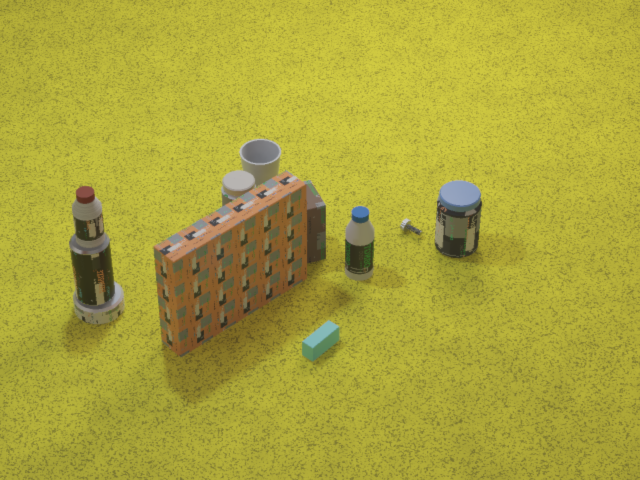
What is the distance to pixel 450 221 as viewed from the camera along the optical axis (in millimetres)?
2777

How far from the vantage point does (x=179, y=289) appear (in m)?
2.55

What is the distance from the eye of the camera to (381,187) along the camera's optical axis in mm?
2983

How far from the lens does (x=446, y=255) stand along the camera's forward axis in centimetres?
283.0

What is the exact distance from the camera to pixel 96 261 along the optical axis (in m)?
2.62

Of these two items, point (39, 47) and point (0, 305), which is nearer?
point (0, 305)

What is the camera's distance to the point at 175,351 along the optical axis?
2.65 meters

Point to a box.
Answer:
(231, 262)

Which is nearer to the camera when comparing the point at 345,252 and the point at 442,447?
the point at 442,447

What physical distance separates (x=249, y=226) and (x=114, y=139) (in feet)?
1.93

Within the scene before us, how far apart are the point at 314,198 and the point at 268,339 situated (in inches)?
10.32

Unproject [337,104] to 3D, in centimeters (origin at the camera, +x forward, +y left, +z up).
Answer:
(317.7, -3.5, 26.7)

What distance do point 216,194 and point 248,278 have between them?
338 millimetres

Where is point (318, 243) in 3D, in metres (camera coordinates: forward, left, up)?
(2.802, 0.003, -0.006)

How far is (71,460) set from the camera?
248.2cm

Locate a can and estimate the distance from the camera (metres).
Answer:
(92, 272), 2.637 metres

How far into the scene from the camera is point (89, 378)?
2613 mm

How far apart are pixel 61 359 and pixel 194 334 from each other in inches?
8.77

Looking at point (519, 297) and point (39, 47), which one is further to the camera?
point (39, 47)
